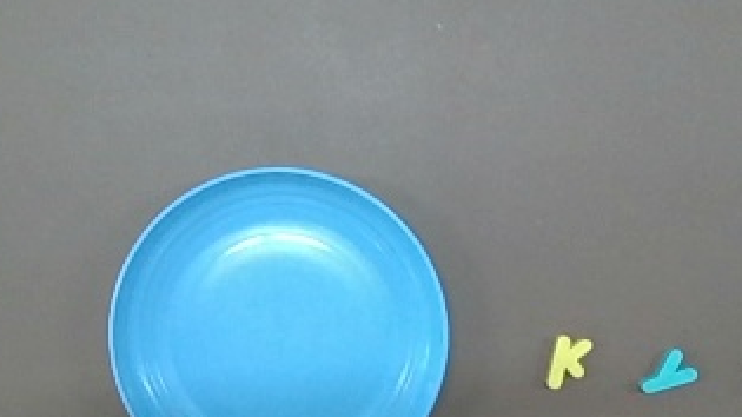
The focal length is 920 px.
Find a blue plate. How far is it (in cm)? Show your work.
Pixel: (281, 335)
Opposite edges: (127, 259), (431, 411)
Apparent span = sqrt((431 - 127)^2 + (411 - 259)^2) = 340 px
True span ≈ 19.7 cm
Depth = focal length * true span / apparent span = 920 * 19.7 / 340 = 53.3 cm
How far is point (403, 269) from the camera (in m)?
0.537
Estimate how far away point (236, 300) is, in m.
0.547
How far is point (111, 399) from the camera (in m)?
0.559
